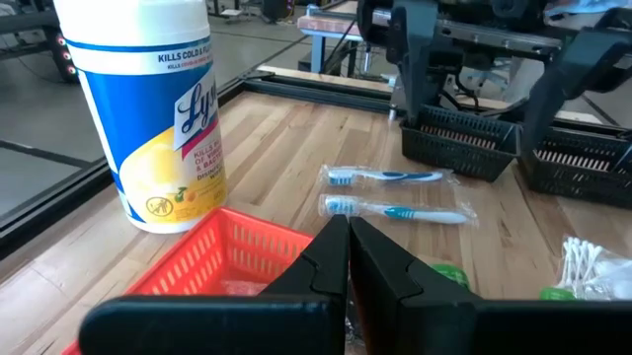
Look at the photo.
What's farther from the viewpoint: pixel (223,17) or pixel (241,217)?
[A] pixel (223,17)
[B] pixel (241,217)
[A] pixel (223,17)
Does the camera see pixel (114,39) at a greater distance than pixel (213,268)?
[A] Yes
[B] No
[B] No
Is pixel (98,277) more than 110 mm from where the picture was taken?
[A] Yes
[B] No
[A] Yes
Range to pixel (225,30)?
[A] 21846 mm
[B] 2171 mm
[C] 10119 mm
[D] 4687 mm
[D] 4687 mm
